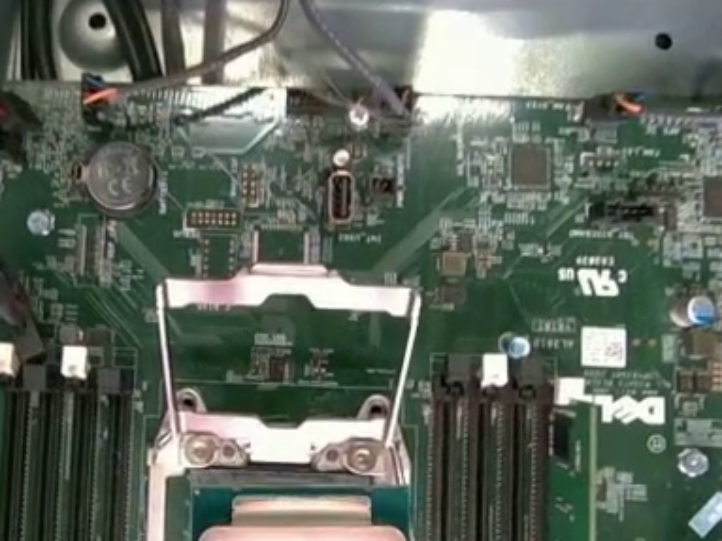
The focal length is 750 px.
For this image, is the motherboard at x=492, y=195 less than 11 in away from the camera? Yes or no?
yes

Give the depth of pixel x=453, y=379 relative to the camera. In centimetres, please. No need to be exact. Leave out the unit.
21

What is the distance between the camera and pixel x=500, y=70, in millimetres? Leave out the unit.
249

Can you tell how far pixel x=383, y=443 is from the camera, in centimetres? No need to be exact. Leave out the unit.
22

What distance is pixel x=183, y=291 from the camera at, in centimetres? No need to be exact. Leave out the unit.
17

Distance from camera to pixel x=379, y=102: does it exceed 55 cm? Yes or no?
no

